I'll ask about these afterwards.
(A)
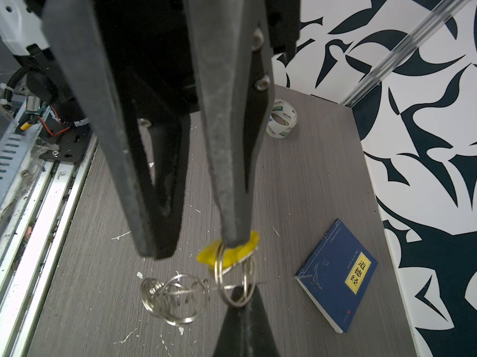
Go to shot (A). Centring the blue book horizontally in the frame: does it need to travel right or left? Left
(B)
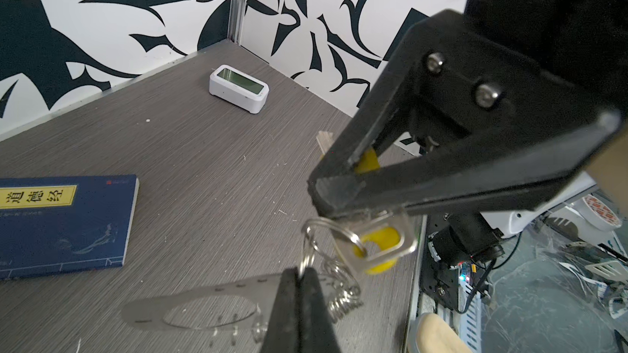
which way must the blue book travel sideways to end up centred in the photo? Right
